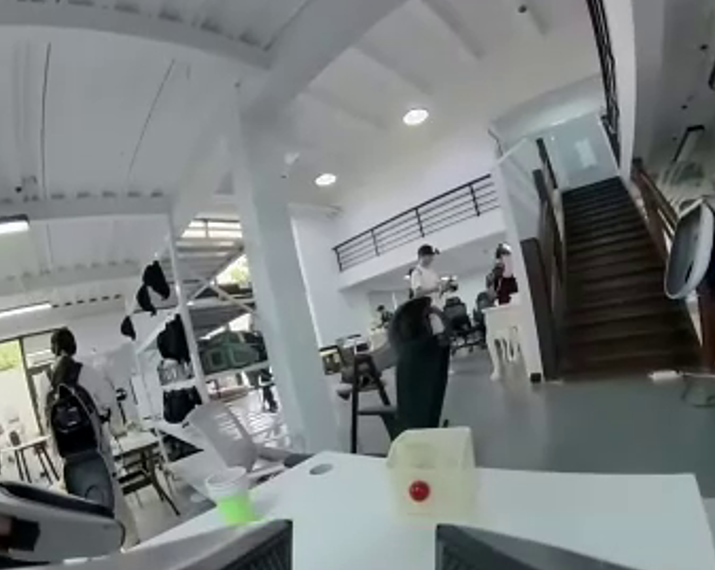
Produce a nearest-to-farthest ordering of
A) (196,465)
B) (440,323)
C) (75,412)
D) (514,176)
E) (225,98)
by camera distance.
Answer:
1. (440,323)
2. (75,412)
3. (225,98)
4. (196,465)
5. (514,176)

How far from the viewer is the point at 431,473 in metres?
0.379

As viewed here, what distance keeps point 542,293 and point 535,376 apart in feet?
2.411

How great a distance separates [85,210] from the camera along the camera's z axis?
243.3 centimetres

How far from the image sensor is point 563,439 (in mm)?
1389

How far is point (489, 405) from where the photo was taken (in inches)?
87.49

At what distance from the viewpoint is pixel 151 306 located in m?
2.110

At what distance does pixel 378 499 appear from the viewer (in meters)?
0.462

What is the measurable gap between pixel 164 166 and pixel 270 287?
1755mm

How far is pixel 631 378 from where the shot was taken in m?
1.973

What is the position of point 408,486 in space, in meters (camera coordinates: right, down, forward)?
(0.074, 0.285, 0.392)

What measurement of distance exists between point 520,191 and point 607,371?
1902 mm

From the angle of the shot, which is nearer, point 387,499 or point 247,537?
point 247,537

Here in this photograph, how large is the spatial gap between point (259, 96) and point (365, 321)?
3.664 m

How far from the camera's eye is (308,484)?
1.888 feet

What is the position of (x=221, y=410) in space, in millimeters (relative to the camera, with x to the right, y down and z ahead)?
(-734, 639, 1532)

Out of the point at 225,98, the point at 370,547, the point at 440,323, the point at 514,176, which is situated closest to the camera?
the point at 370,547

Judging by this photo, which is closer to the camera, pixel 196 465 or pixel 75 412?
pixel 75 412

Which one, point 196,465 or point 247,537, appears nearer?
point 247,537

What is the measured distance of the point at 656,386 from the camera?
1674 mm

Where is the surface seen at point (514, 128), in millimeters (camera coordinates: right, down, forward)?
(2382, -2542, 4682)

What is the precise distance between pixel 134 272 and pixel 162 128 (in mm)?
2731

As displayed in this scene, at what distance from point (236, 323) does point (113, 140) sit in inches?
66.26
